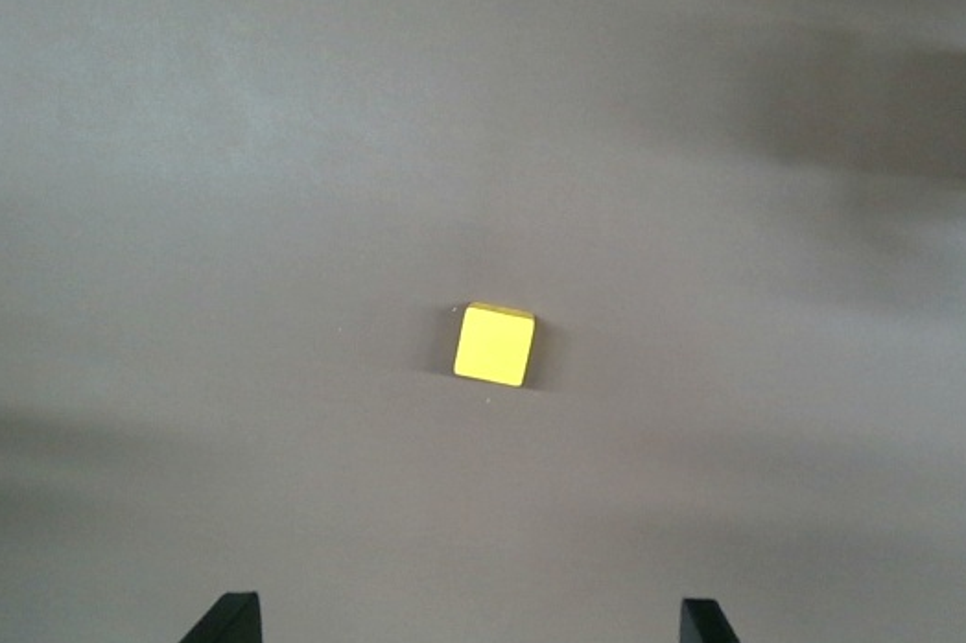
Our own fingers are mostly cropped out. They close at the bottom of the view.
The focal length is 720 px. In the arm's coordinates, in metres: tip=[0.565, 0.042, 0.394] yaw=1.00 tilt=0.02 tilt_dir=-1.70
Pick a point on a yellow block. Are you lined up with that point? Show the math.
Yellow block: pixel (496, 334)
Going straight down, the gripper lands at: (513, 379)
Offset right in the image: about -0.012 m
Offset up in the image: about 0.033 m
Image right, in the arm's axes = (cos(yaw), sin(yaw)) = (cos(1.00), sin(1.00)) = (0.540, 0.841)
Image up, in the arm's axes = (-sin(yaw), cos(yaw)) = (-0.841, 0.540)
Move = offset right * image right + offset up * image up = -0.012 * (0.540, 0.841) + 0.033 * (-0.841, 0.540) = (-0.034, 0.008) m
New position = tip + move = (0.565, 0.042) + (-0.034, 0.008) = (0.531, 0.050) m
Distance to move = sqrt((-0.034)^2 + 0.008^2) = 0.035 m
Lined up (within 0.02 m)? 0.035 >= 0.02, so no
